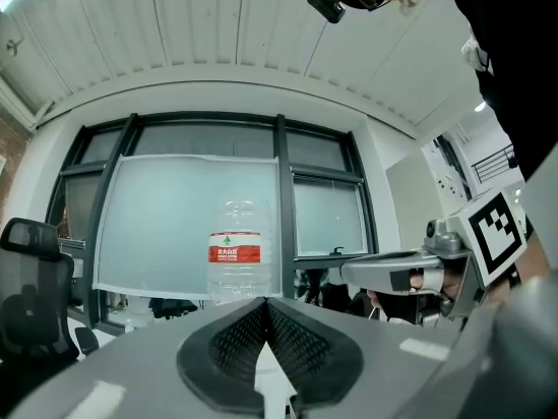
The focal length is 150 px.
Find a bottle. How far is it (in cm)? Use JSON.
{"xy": [239, 240], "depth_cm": 46.9}
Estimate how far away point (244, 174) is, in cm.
128.8
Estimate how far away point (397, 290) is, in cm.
11.2
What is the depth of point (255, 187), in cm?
127.7
